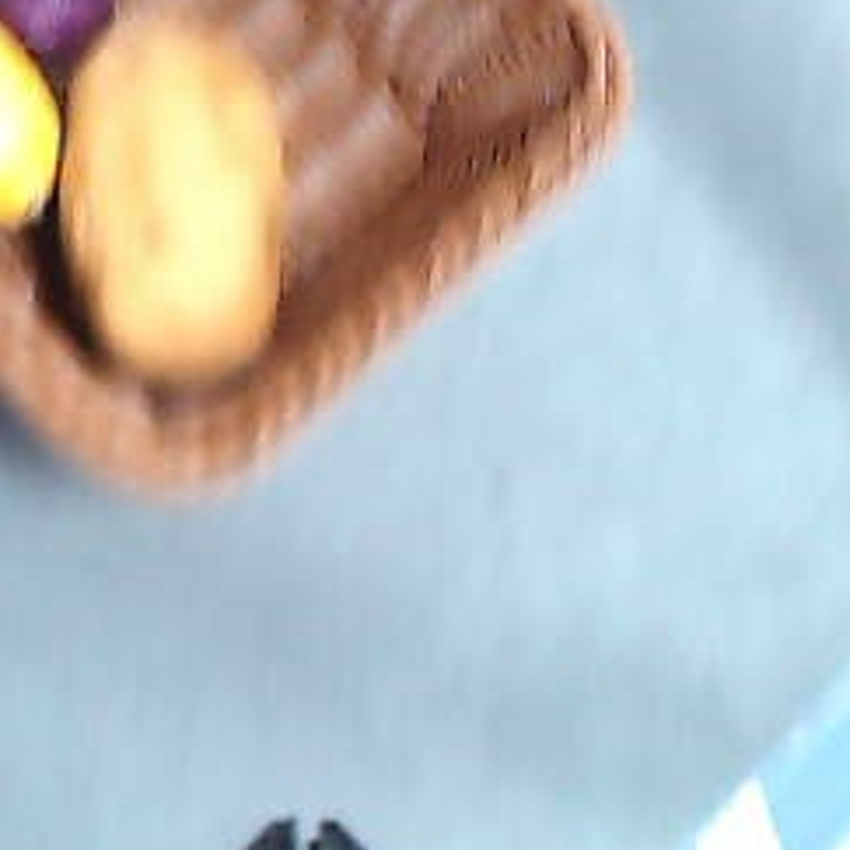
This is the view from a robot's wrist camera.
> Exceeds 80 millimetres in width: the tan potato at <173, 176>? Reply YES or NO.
NO
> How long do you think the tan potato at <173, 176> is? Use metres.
About 0.100 metres
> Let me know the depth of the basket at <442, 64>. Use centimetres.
About 50.2 centimetres
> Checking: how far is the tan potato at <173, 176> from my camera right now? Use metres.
About 0.422 metres
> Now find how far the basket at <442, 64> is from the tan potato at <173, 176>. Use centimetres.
About 12.5 centimetres
